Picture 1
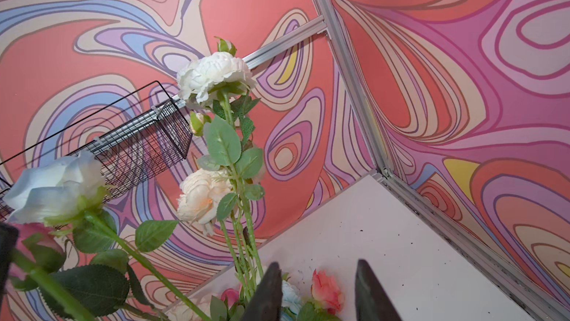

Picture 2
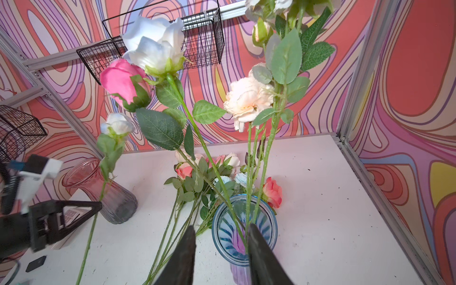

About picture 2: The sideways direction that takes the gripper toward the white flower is left.
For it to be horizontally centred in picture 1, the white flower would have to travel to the right.
